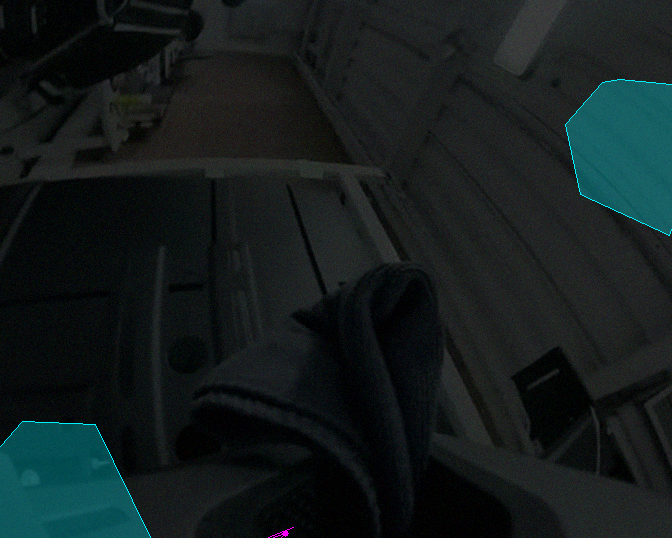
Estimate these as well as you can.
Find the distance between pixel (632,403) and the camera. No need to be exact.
About 0.6 m
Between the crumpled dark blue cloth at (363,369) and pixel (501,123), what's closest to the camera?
The crumpled dark blue cloth at (363,369)
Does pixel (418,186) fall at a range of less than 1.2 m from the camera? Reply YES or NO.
NO
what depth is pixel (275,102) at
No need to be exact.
About 3.1 m
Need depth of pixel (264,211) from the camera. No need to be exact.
About 0.5 m
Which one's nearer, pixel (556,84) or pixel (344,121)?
Pixel (556,84)
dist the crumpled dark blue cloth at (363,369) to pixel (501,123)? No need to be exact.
About 1.9 m
